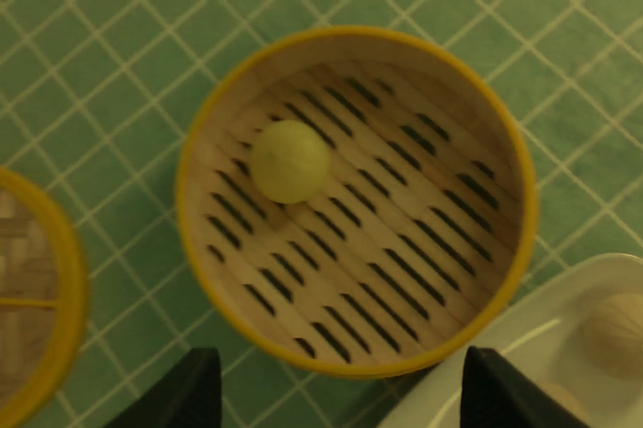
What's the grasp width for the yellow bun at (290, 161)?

5.3 centimeters

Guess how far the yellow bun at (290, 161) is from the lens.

37.2 centimeters

